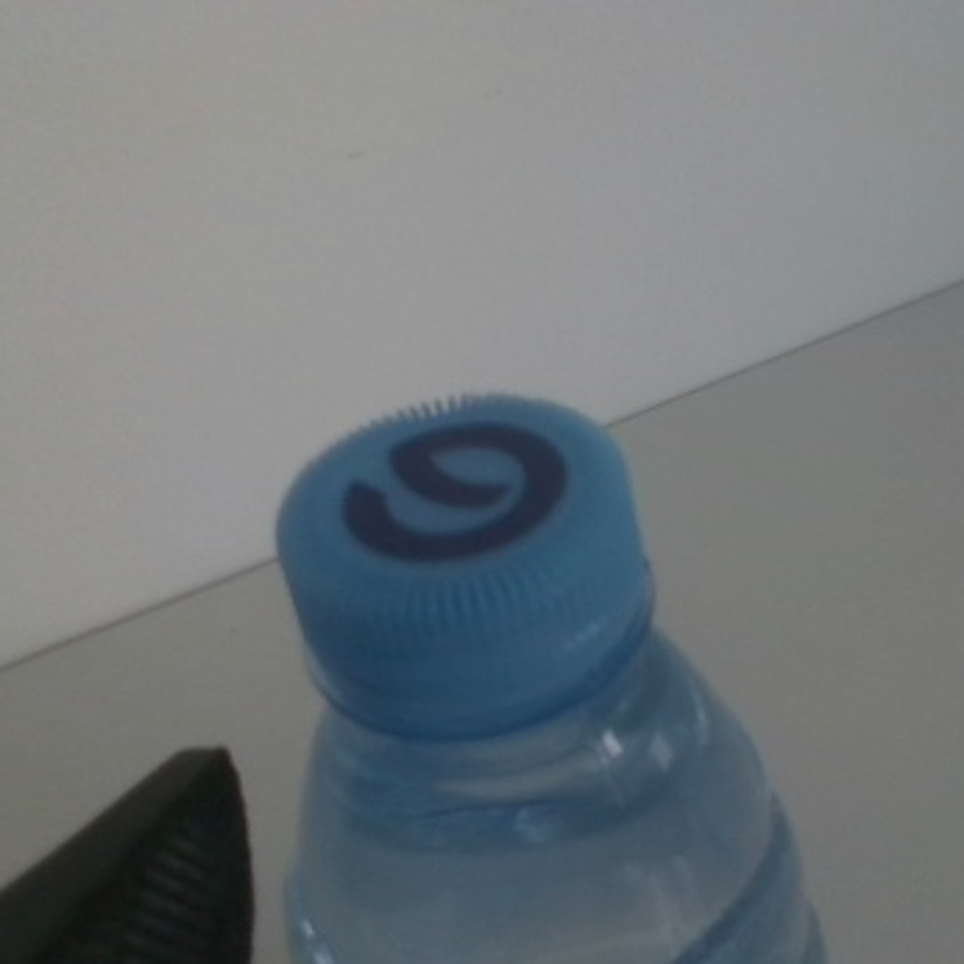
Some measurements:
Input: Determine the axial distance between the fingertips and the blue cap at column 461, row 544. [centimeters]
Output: The approach-axis offset between the TCP and the blue cap at column 461, row 544 is 23.3 centimeters.
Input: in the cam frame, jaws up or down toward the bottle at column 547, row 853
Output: Pointing the TCP at the bottle at column 547, row 853 means moving it in the image down.
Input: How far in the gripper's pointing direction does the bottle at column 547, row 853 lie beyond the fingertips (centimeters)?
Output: Ignoring sideways offset, the bottle at column 547, row 853 is ahead of the fingertips along the gripper's axis by 13.4 centimeters.
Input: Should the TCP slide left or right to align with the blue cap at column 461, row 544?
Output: Measured against the claw, the blue cap at column 461, row 544 lies left.
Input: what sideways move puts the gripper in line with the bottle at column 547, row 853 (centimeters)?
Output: The lateral shift required before the jaws line up with the bottle at column 547, row 853 is 1.5 centimeters to the left.
